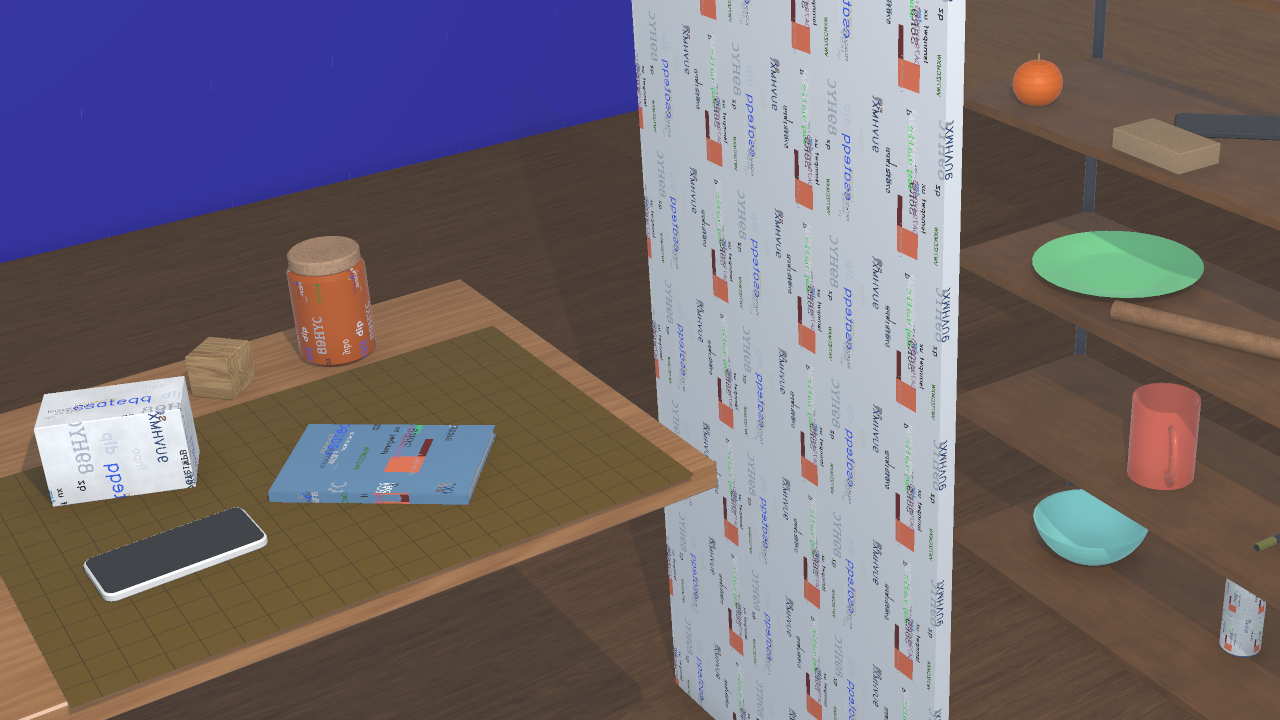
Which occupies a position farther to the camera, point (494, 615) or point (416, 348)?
point (494, 615)

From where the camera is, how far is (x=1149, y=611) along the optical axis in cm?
242.7

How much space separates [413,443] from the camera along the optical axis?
158.2cm

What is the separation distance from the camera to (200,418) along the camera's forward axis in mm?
1675

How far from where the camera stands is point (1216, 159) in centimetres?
203.2

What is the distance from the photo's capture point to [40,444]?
1511 millimetres

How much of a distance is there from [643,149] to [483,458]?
581mm

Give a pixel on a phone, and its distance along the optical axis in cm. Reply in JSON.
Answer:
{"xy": [174, 554], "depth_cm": 144.2}

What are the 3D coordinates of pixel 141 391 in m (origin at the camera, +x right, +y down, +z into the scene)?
(-0.449, 0.028, 1.555)

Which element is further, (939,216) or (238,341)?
(238,341)

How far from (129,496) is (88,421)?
0.270 feet

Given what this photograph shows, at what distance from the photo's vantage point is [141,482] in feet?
5.066

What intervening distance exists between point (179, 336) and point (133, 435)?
2.015 m

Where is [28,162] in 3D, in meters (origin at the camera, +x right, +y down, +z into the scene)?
(-1.357, -0.438, 3.832)

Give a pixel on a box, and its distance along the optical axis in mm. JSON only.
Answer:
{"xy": [117, 441], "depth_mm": 1523}

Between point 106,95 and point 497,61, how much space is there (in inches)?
37.86

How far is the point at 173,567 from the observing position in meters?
1.424

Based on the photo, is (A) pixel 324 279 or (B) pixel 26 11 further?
(B) pixel 26 11

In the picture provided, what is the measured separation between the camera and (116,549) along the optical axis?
57.26 inches
